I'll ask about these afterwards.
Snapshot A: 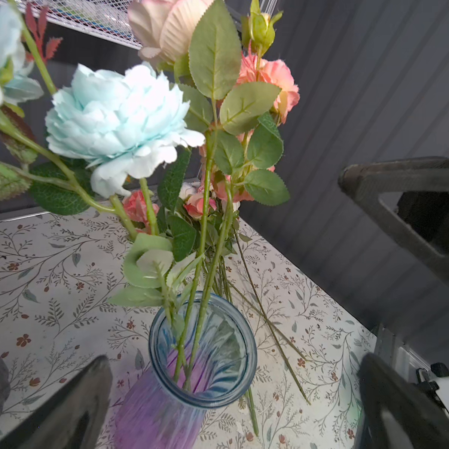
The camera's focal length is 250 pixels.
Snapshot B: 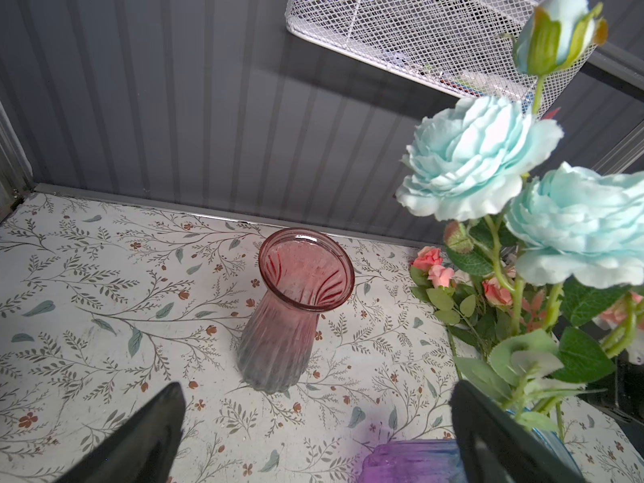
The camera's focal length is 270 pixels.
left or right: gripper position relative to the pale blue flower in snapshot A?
Right

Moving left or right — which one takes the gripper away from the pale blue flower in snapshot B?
Left

